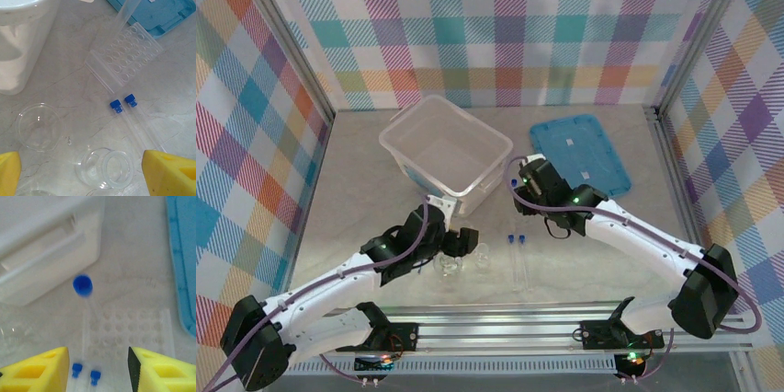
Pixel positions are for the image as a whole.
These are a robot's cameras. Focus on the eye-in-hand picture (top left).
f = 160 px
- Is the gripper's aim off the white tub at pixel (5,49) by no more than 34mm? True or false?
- False
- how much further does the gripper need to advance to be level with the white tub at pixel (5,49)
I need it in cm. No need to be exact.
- Looks like 5cm.
